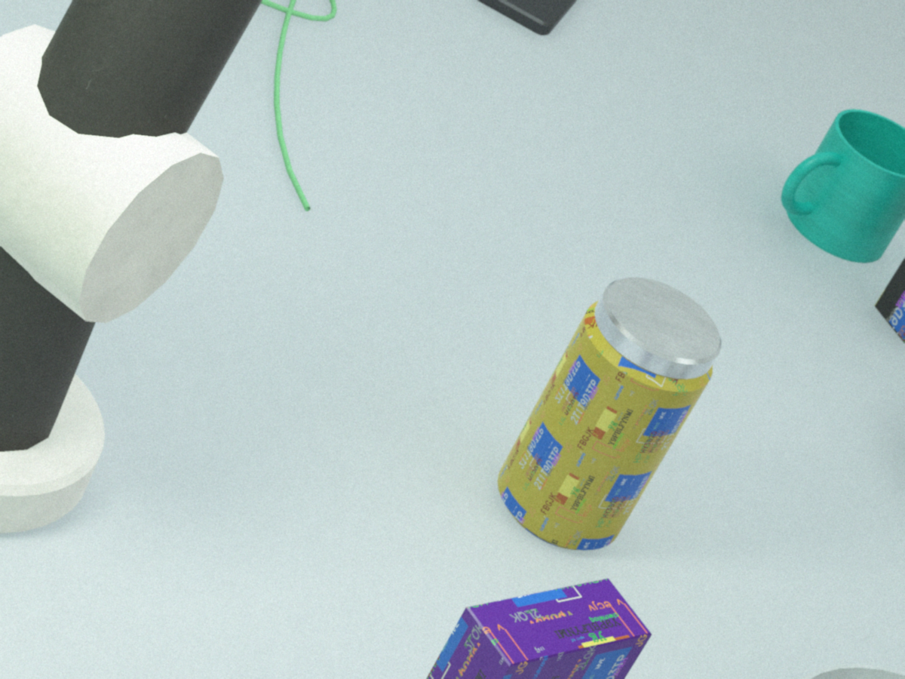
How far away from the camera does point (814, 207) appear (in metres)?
1.908

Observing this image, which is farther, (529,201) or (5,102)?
(529,201)

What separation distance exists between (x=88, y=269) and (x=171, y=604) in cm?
21.6

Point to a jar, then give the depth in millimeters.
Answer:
(609, 413), 1452 millimeters

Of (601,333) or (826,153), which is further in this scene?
(826,153)

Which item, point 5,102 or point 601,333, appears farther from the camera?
point 601,333

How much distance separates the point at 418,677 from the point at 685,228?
1.893 ft

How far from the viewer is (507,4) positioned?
199.7cm

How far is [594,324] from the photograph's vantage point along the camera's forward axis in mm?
1456

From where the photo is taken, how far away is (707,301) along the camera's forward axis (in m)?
1.795

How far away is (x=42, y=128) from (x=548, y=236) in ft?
1.999

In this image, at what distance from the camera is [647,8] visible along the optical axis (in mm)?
2111

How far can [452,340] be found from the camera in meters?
1.637

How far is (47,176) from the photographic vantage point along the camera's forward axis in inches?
48.17

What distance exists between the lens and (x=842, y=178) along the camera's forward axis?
1.887 meters

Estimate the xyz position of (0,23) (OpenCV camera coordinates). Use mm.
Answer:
(-301, -210, 1714)

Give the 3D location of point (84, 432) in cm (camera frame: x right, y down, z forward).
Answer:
(-19.7, 5.0, 137.3)

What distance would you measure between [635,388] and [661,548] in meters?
0.154
